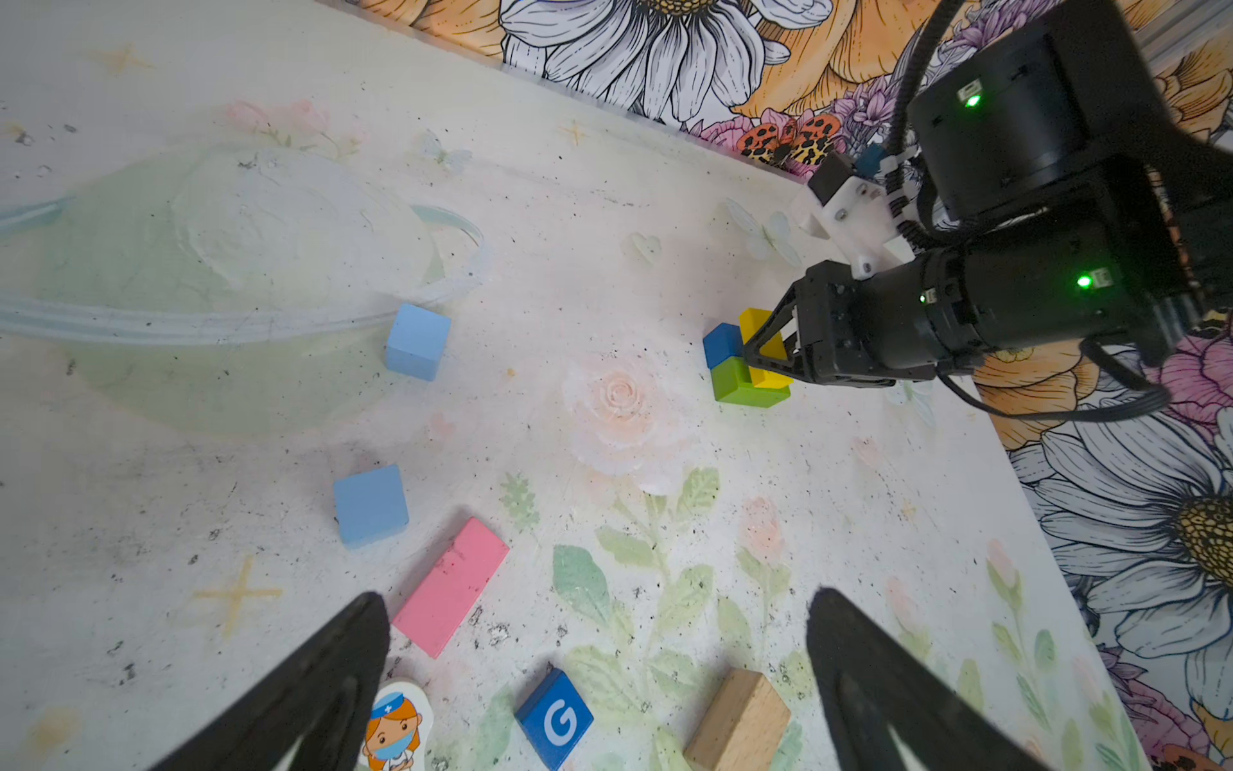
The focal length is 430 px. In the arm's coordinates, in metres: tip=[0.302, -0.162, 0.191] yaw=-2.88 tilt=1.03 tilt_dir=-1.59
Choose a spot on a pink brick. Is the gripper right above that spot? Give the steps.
Pink brick: at (451, 585)
Going straight down, the gripper lands at: (461, 625)
Error right in the image ~ -0.010 m
Error up in the image ~ 0.017 m
Image right, in the arm's axes = (cos(yaw), sin(yaw)) = (cos(-2.88), sin(-2.88)) = (-0.966, -0.259)
Image up, in the arm's axes = (-sin(yaw), cos(yaw)) = (0.259, -0.966)
Move = error right * image right + error up * image up = -0.010 * (-0.966, -0.259) + 0.017 * (0.259, -0.966) = (0.014, -0.014) m
Goal = tip + move = (0.302, -0.162) + (0.014, -0.014) = (0.316, -0.176) m
Length of the move = sqrt(0.014**2 + (-0.014)**2) = 0.01980 m
Lined up (within 0.02 m)? 0.01980 < 0.02, so yes
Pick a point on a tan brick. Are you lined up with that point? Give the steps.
Tan brick: at (737, 721)
Going straight down, the gripper lands at: (461, 625)
Error right in the image ~ 0.159 m
Error up in the image ~ -0.049 m
Image right, in the arm's axes = (cos(yaw), sin(yaw)) = (cos(-2.88), sin(-2.88)) = (-0.966, -0.259)
Image up, in the arm's axes = (-sin(yaw), cos(yaw)) = (0.259, -0.966)
Move = error right * image right + error up * image up = 0.159 * (-0.966, -0.259) + (-0.049) * (0.259, -0.966) = (-0.166, 0.006) m
Goal = tip + move = (0.302, -0.162) + (-0.166, 0.006) = (0.136, -0.156) m
Length of the move = sqrt((-0.166)**2 + 0.006**2) = 0.166 m
Lined up (within 0.02 m)? 0.166 >= 0.02, so no
